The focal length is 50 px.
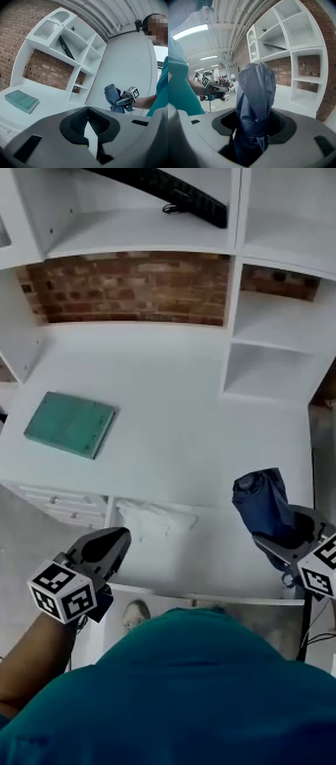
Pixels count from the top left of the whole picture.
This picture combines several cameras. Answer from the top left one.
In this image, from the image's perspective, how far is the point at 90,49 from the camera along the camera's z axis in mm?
653

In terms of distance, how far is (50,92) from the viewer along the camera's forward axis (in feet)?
2.19

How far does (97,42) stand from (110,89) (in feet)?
3.19

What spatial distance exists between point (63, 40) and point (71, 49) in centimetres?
21.1

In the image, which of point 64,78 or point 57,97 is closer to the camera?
point 57,97

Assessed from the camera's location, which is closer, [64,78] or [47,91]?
[47,91]

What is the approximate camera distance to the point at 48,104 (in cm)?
40.2

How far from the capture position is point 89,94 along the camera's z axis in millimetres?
1203

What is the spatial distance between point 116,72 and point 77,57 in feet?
2.47

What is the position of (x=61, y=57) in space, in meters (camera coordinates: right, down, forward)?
(-0.282, -0.325, 0.547)

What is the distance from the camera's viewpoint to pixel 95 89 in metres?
1.09

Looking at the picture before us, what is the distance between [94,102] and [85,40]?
1255 millimetres

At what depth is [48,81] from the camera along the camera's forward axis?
0.69 metres

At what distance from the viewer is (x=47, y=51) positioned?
0.45 meters

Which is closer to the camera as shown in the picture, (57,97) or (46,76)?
(57,97)

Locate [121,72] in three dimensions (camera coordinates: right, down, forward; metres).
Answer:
(0.662, -0.215, 0.737)

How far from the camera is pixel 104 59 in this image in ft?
3.70
